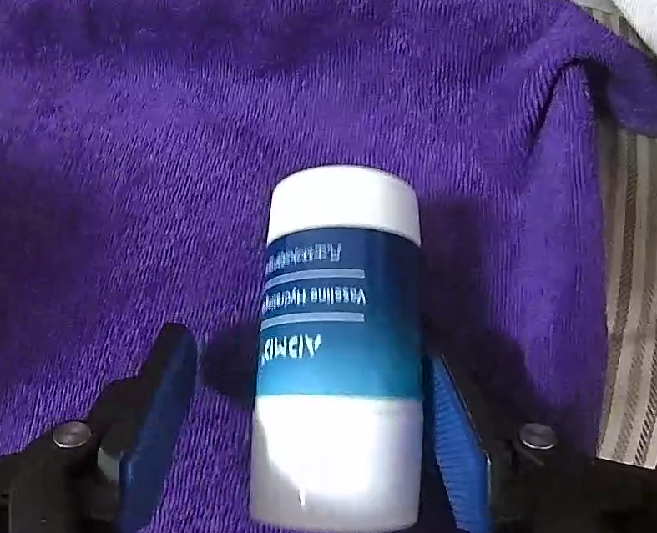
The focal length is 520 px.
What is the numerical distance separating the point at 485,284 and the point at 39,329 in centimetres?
13.0

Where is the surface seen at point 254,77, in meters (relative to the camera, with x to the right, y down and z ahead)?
(-0.024, -0.060, 0.155)

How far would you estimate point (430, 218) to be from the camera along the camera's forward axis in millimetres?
141

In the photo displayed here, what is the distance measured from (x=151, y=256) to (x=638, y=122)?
0.159 metres

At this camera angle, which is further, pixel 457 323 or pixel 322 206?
pixel 457 323

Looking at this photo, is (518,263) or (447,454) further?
(518,263)

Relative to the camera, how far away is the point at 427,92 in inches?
5.67

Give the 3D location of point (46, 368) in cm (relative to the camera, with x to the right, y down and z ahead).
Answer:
(-8.2, 3.2, 13.4)

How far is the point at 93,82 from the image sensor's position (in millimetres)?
162

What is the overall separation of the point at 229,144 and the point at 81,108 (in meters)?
0.061

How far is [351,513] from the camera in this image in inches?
3.50

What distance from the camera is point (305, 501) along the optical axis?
9.0 centimetres

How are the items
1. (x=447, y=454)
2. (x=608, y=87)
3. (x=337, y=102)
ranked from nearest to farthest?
(x=447, y=454), (x=608, y=87), (x=337, y=102)

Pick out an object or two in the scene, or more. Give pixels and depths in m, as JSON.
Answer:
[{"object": "purple towel", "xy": [128, 155], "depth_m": 0.154}, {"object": "blue-and-white bottle", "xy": [337, 364], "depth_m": 0.096}]

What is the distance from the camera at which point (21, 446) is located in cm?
12.6

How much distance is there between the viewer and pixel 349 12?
0.442 ft

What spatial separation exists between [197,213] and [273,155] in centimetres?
2.9

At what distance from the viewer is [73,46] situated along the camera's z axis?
15.6cm
